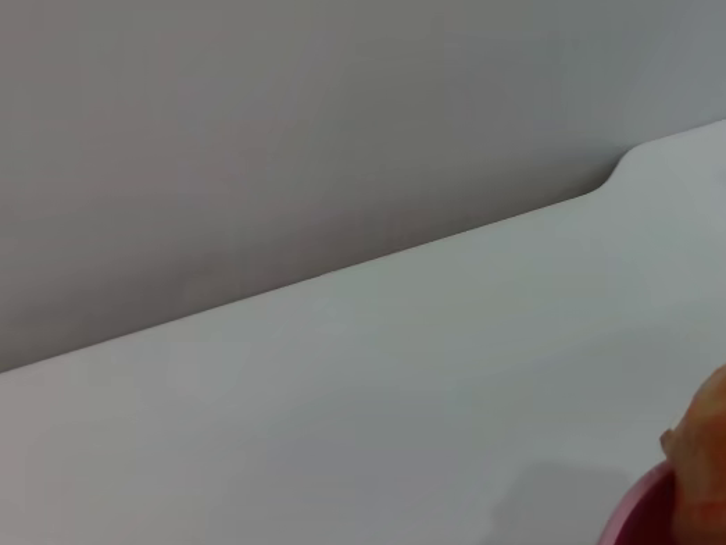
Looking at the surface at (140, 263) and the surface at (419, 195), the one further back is the surface at (419, 195).
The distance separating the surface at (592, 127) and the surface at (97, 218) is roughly 26 centimetres.
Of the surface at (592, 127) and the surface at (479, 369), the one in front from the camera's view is the surface at (479, 369).
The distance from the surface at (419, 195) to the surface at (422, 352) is 9 centimetres.
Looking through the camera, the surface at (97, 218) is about 34 centimetres away.
